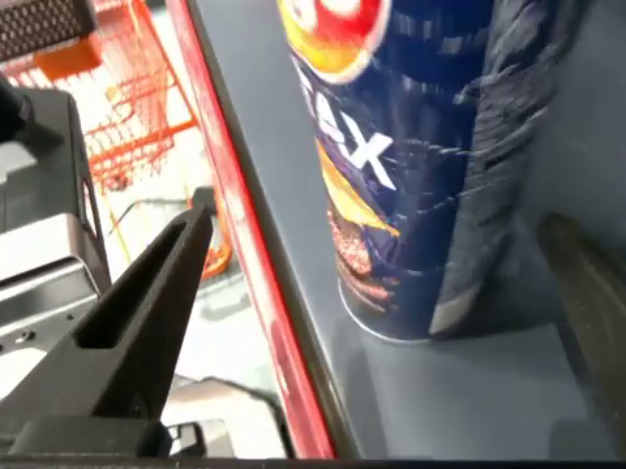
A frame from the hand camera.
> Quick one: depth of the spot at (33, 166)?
Approximately 447 millimetres.
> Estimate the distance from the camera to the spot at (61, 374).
Approximately 76 millimetres.
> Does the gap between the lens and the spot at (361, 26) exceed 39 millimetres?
Yes.
